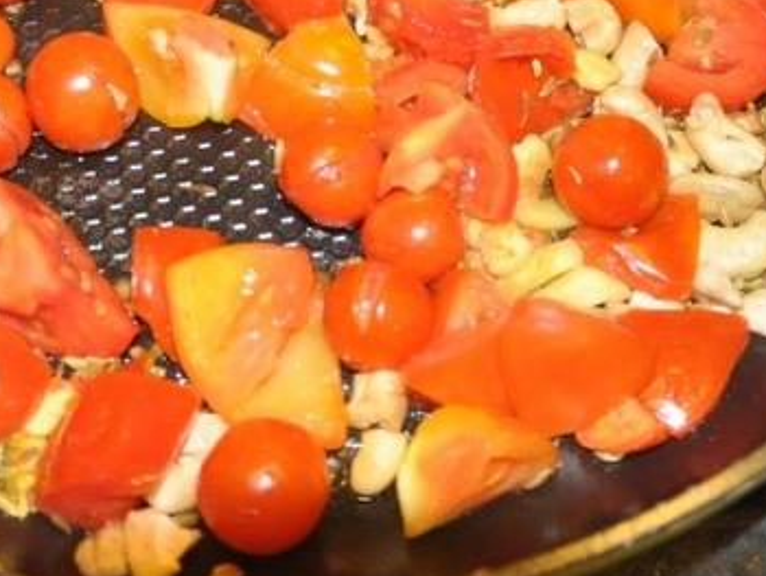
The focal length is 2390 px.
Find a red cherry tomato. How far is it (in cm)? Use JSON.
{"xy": [263, 487], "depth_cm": 41.5}
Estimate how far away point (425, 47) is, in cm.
46.9
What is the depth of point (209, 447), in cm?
43.1
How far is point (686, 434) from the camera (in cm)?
43.5
